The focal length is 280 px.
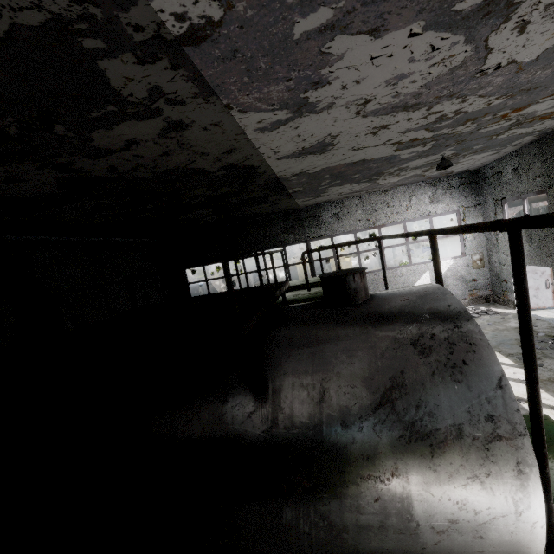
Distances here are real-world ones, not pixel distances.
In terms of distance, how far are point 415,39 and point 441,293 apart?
322cm

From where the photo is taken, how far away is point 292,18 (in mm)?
2729

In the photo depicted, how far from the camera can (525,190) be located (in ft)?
35.9

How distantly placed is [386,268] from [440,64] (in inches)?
481

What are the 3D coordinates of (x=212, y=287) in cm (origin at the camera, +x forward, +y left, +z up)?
(2358, 549, -92)

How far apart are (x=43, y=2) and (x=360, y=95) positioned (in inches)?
158

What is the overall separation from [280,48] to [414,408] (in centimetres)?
418

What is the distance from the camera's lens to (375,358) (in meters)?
3.25

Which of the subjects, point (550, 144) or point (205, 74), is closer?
point (205, 74)

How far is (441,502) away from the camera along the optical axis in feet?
8.95

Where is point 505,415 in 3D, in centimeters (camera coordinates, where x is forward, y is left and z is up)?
(270, -222, -135)

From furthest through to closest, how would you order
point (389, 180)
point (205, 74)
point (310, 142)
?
1. point (389, 180)
2. point (310, 142)
3. point (205, 74)

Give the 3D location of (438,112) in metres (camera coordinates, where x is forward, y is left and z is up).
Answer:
(5.75, -3.35, 3.43)

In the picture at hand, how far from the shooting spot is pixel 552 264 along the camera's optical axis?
10250mm

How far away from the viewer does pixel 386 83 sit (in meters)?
4.26

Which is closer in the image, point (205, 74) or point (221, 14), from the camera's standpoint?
point (221, 14)

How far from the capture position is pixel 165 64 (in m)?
3.01

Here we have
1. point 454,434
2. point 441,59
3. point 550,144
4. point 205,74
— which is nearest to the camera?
point 454,434

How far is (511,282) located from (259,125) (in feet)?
46.1

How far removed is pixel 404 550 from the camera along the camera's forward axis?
2.96 m

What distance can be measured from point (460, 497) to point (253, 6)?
16.5 ft

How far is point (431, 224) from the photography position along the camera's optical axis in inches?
579

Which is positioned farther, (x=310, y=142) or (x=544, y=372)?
(x=544, y=372)
